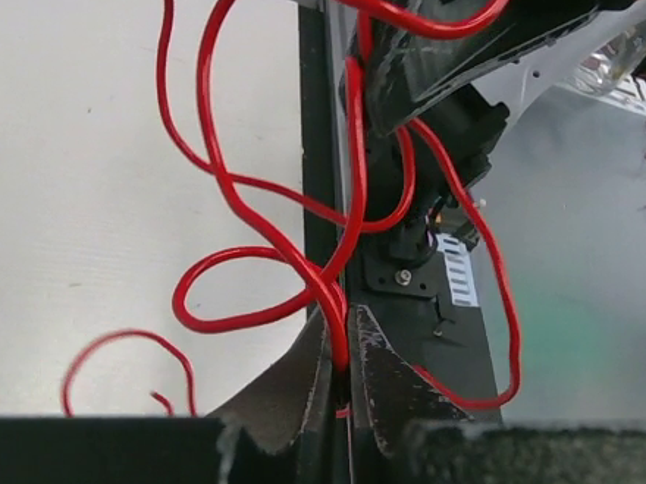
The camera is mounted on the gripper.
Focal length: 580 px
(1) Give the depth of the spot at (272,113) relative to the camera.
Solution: 54.6 centimetres
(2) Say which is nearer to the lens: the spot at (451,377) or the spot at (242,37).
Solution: the spot at (451,377)
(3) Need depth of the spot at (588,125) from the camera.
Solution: 75.2 centimetres
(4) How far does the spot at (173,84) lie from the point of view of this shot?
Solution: 51.7 centimetres
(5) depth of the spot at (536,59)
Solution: 41.1 centimetres
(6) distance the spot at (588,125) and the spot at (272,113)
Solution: 45.2 centimetres
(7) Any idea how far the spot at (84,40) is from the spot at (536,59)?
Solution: 37.3 centimetres
